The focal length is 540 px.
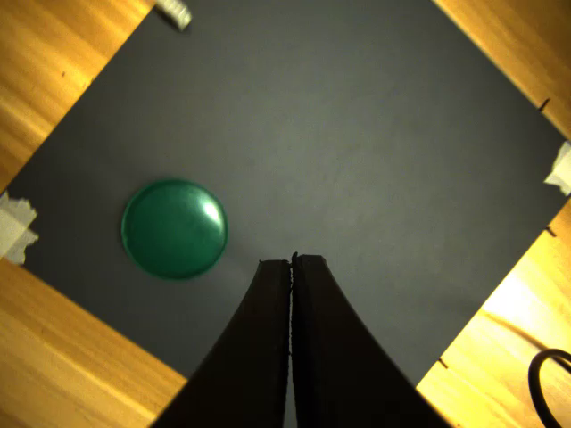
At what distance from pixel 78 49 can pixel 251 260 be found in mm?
196

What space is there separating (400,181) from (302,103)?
0.095 m

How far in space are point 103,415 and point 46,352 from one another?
6.4 cm

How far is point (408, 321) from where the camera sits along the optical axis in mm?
428

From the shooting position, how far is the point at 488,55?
0.415m

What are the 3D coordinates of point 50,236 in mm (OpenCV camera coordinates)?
(-170, 17, 395)

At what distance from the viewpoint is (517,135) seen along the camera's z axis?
16.60 inches

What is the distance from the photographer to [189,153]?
404 mm

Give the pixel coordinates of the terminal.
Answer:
[174,12]

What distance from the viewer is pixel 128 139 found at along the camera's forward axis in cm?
39.7

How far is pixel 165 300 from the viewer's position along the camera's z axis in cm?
40.6

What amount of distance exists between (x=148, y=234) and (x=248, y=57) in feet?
0.491

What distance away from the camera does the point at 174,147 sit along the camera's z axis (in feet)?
1.318

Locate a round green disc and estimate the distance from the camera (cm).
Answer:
(174, 228), 40.3 cm

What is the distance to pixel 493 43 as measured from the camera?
41.6 centimetres

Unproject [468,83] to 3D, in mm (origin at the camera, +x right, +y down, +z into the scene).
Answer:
(139, -99, 414)
